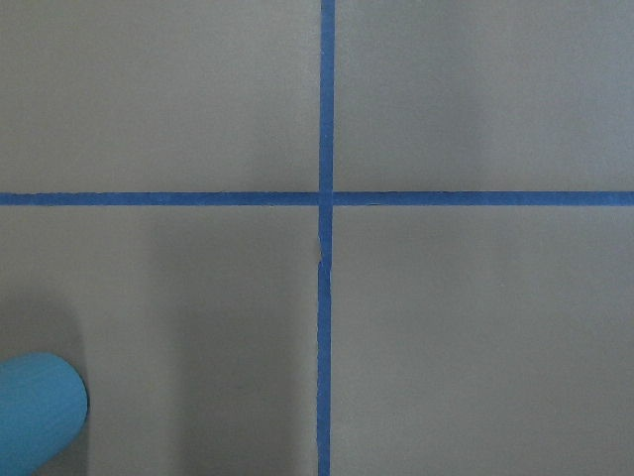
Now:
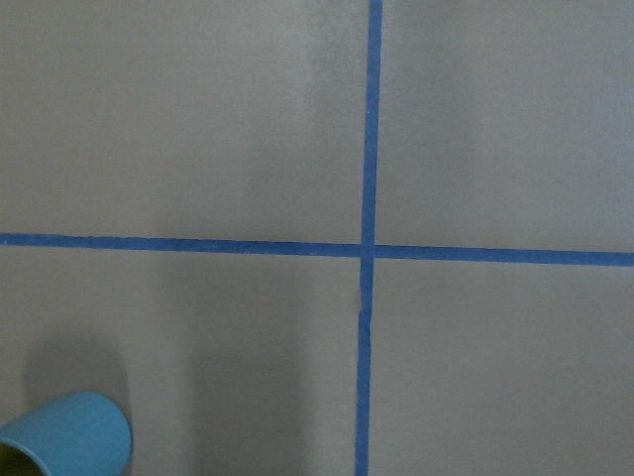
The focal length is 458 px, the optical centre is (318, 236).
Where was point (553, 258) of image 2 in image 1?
[518, 200]
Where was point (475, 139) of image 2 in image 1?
[436, 77]
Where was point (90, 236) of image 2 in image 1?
[39, 192]
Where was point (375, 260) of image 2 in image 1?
[334, 207]
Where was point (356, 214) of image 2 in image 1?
[313, 161]
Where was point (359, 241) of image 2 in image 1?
[316, 189]
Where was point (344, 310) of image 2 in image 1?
[303, 261]
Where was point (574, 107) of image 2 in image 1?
[538, 41]
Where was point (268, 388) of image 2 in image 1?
[227, 343]
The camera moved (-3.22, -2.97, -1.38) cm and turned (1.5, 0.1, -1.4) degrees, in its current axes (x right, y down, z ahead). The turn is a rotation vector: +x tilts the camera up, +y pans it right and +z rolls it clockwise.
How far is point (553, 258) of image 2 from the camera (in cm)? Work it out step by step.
Match in image 1: (518, 200)
Lens distortion: small
Corrected for the turn = (518, 200) rotated by (-1.5, -0.1, 1.4) degrees = (517, 217)
Shift in y = 217 − 258 = -41 px
Pixels from centre = 217 − 236 = -19 px
Depth = (focal length × move down − pixels from centre × move ahead) / shift = (458 × (-2.97) − (-19) × (-1.38)) / (-41) = (-1360.26 − 26.22) / (-41) = -1386.48 / (-41) = 33.8 cm
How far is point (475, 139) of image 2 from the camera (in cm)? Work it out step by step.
Match in image 1: (436, 77)
Lens distortion: small
Corrected for the turn = (436, 77) rotated by (-1.5, -0.1, 1.4) degrees = (438, 93)
Shift in y = 93 − 139 = -46 px
Pixels from centre = 93 − 236 = -143 px
Depth = (focal length × move down − pixels from centre × move ahead) / shift = (458 × (-2.97) − (-143) × (-1.38)) / (-46) = (-1360.26 − 197.34) / (-46) = -1557.6 / (-46) = 33.9 cm
